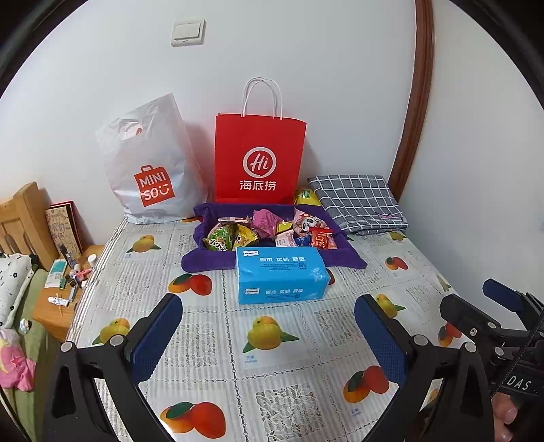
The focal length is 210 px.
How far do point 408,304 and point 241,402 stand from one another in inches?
14.79

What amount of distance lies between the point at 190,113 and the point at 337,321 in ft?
2.00

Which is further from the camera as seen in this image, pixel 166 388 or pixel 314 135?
pixel 314 135

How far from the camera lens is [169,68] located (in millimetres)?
378

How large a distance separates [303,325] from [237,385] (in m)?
0.14

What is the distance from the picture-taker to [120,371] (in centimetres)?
4.6

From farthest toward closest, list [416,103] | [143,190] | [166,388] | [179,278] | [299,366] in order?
[416,103] > [143,190] > [179,278] > [299,366] > [166,388]

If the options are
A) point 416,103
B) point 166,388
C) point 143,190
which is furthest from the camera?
point 416,103

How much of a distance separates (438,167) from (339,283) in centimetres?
59.0

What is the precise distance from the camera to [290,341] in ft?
0.95

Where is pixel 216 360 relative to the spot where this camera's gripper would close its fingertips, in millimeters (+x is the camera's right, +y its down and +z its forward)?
(-72, 139, 118)

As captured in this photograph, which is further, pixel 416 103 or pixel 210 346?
pixel 416 103

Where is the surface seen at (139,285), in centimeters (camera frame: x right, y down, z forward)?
(-24.4, 9.3, 33.5)

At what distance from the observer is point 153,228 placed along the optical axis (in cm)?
48.4

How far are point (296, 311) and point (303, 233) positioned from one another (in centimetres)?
20.7

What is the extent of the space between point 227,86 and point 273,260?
473 millimetres

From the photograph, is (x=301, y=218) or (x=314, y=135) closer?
(x=301, y=218)

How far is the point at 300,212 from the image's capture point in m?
0.51

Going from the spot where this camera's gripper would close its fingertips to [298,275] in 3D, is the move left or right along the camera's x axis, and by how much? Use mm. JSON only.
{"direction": "right", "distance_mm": 48}

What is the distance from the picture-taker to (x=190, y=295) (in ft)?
1.11

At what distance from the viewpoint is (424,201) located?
62.3 centimetres

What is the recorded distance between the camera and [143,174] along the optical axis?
42.4cm

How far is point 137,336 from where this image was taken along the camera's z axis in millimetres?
65

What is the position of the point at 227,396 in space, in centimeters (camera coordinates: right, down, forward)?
(-5.2, 20.7, 20.7)

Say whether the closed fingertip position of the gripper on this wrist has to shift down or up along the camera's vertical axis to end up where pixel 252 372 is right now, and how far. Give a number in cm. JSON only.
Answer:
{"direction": "down", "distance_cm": 15.1}

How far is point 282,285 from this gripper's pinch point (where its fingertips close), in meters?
0.21

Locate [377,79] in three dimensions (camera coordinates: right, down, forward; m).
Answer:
(0.370, -0.533, 0.487)
